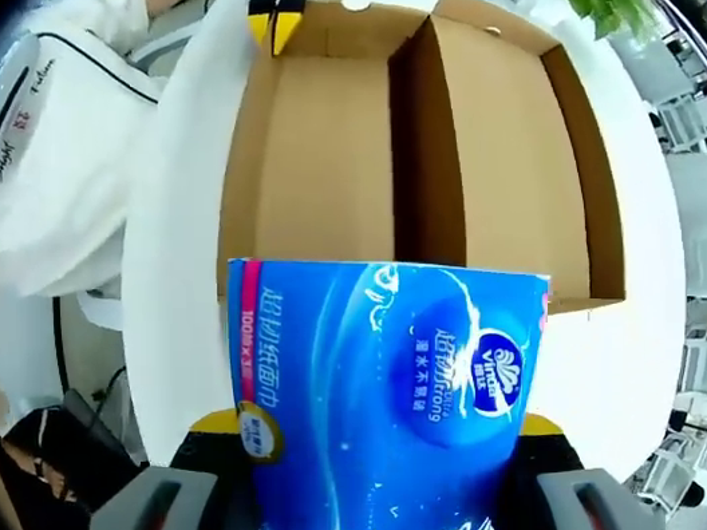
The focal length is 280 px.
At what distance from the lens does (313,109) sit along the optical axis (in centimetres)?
26.2

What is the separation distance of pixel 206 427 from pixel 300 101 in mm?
295

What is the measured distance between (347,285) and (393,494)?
0.055 meters

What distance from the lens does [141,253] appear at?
23.0 centimetres

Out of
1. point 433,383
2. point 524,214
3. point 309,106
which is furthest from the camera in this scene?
point 309,106

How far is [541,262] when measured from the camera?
0.590 ft

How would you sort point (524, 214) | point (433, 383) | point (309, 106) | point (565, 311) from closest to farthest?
point (433, 383) → point (565, 311) → point (524, 214) → point (309, 106)

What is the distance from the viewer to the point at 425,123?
0.733ft

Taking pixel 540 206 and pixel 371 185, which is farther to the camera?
pixel 371 185

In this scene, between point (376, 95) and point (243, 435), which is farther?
point (376, 95)

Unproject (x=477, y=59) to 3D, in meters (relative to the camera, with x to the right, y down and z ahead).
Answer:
(0.111, -0.195, 0.193)

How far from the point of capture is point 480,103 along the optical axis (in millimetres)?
186

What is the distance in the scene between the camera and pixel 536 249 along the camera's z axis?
0.590ft

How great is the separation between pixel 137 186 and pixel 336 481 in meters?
0.328

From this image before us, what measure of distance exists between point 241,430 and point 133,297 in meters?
0.256

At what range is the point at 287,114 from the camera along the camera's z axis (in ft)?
0.846

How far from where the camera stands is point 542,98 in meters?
0.201

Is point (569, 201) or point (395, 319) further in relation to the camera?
point (569, 201)

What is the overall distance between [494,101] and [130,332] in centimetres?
40.9

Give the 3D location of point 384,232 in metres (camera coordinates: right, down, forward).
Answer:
(0.029, -0.030, 0.256)

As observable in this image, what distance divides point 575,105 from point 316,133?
27.1cm

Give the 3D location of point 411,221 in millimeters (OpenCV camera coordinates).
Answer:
(53, -40, 251)

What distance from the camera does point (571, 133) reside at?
199 millimetres
